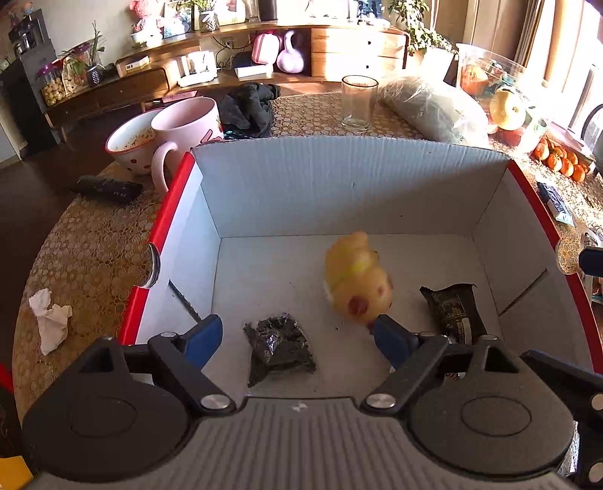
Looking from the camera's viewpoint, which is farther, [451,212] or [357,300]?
[451,212]

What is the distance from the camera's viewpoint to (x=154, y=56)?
124.8 cm

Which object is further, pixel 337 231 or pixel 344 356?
pixel 337 231

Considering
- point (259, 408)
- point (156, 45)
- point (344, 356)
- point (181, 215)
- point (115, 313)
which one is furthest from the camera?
point (156, 45)

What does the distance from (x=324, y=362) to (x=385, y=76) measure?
1.633 feet

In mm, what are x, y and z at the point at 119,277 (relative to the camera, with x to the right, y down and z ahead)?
(-193, 28, 259)

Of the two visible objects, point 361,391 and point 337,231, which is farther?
point 337,231

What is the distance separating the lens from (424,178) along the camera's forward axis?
0.715 ft

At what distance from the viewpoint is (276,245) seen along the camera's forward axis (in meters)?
0.272

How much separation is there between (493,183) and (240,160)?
227mm

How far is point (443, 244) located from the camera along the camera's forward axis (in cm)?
26.6

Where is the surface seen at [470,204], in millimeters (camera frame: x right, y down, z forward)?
(166, -45, 236)

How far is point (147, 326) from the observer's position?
0.130m

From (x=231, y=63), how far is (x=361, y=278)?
5.616 feet

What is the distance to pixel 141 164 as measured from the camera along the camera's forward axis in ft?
1.061

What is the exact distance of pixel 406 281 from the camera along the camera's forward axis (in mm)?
244

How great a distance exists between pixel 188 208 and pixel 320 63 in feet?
4.813

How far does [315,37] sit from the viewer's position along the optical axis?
3.776ft

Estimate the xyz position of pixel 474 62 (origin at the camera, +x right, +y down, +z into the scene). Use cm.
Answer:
(31.9, -34.3, 35.1)

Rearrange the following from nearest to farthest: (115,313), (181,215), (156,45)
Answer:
(181,215)
(115,313)
(156,45)

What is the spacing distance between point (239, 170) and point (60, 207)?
1531 millimetres

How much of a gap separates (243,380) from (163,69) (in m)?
1.724

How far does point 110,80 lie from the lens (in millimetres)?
1232
